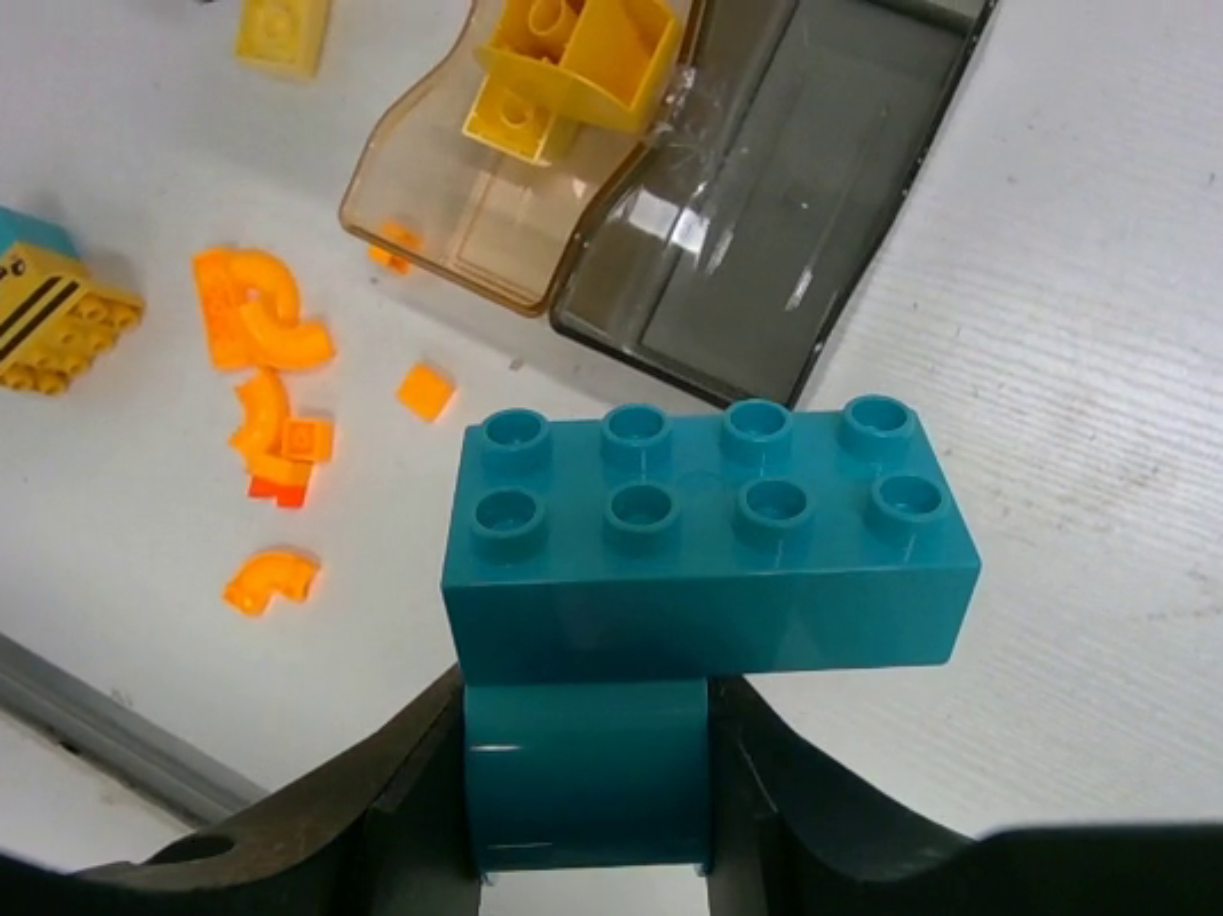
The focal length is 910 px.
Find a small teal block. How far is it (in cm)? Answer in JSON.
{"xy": [637, 543], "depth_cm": 11.0}
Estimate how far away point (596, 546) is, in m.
0.112
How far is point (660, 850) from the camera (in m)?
0.118
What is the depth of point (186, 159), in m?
0.378
